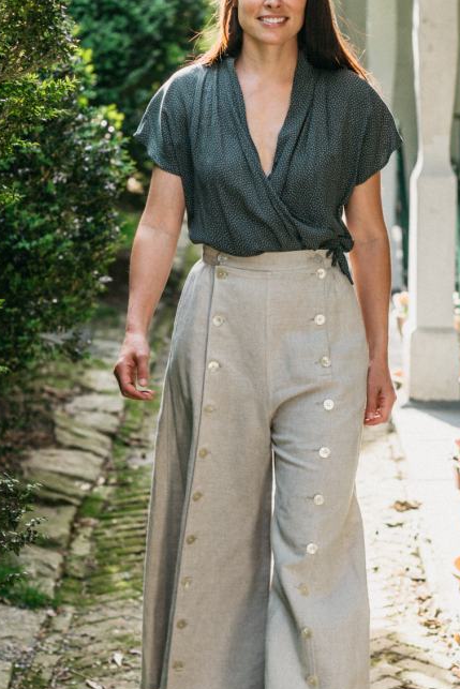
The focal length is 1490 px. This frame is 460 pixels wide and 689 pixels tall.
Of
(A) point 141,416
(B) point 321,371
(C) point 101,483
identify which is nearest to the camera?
(B) point 321,371

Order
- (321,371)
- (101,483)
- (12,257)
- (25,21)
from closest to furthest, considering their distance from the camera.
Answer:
(321,371), (25,21), (12,257), (101,483)

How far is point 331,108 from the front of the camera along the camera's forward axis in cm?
365

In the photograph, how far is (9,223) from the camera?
5.78 m

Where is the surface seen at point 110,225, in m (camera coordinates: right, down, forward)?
(-0.50, -0.50, 6.28)

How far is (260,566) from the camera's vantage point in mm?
3806

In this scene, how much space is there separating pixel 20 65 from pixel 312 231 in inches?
45.6

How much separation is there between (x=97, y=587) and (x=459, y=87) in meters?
8.88

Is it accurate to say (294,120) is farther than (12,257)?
No

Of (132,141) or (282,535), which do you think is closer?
(282,535)

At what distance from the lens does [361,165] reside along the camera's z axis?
3.70 metres

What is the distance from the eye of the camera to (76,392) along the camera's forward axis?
8.45 meters

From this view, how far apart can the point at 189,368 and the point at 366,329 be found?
1.56ft

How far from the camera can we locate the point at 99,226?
20.5 ft

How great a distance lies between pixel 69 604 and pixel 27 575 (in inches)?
7.6

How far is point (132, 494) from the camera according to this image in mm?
6862

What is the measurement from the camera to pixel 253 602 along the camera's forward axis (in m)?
3.81

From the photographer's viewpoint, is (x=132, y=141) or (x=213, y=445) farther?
(x=132, y=141)

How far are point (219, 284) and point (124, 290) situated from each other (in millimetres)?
7823

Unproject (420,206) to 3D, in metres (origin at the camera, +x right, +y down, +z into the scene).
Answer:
(0.95, -0.69, 7.36)

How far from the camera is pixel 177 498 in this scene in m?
3.83

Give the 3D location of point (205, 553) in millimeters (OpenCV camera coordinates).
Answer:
(-62, 523, 3742)

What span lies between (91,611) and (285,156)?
2.36 m
